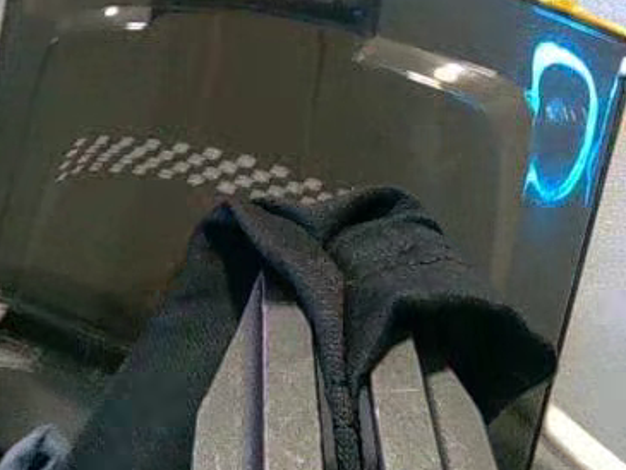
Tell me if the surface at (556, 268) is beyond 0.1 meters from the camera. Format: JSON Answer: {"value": true}
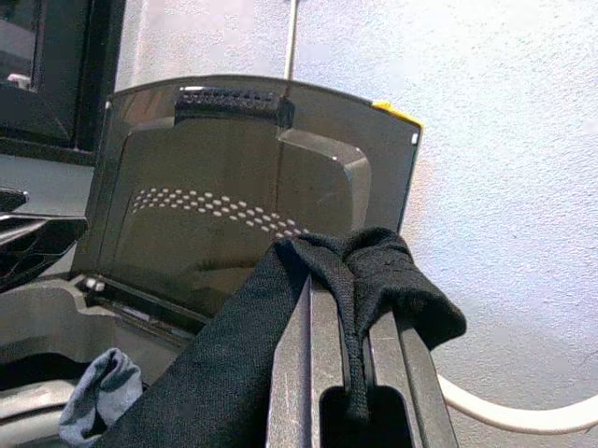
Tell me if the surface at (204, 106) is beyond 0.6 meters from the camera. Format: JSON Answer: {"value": false}
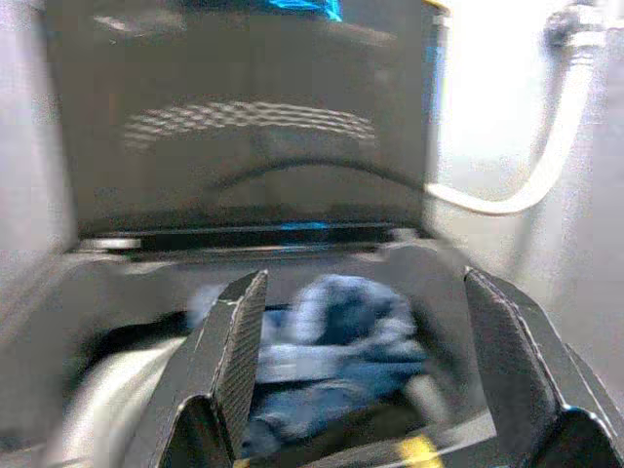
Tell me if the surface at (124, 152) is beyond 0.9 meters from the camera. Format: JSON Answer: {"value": false}
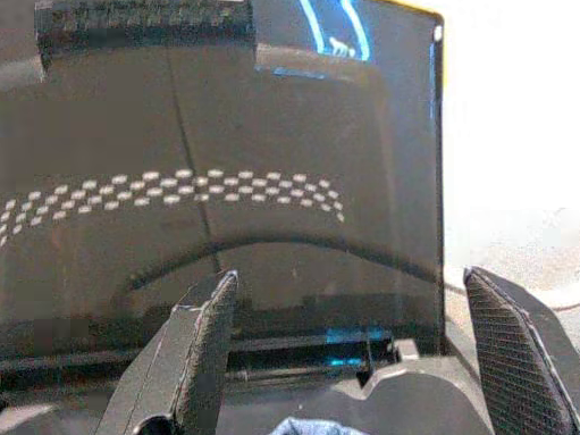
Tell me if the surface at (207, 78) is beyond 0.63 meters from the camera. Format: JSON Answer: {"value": false}
